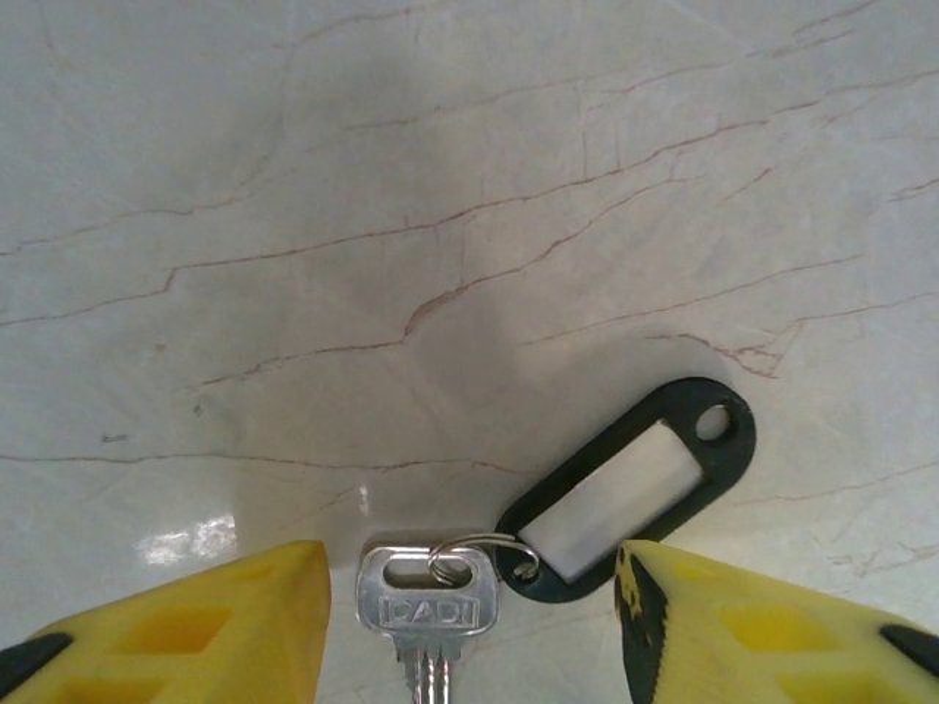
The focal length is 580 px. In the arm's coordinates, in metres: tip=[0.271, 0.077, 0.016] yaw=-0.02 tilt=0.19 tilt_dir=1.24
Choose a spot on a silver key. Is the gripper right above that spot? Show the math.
Silver key: at (429, 616)
Where the gripper would land: (469, 551)
Gap right in the picture ≈ -0.007 m
Gap up in the picture ≈ -0.014 m
Picture right, in the arm's axes = (cos(yaw), sin(yaw)) = (cos(-0.02), sin(-0.02)) = (1.000, -0.020)
Picture up, in the arm's axes = (-sin(yaw), cos(yaw)) = (0.020, 1.000)
Move = gap right * picture right + gap up * picture up = -0.007 * (1.000, -0.020) + (-0.014) * (0.020, 1.000) = (-0.007, -0.014) m
Target = tip + move = (0.271, 0.077) + (-0.007, -0.014) = (0.264, 0.063) m
Distance to move = sqrt((-0.007)^2 + (-0.014)^2) = 0.016 m
Lined up (within 0.02 m)? 0.016 < 0.02, so yes
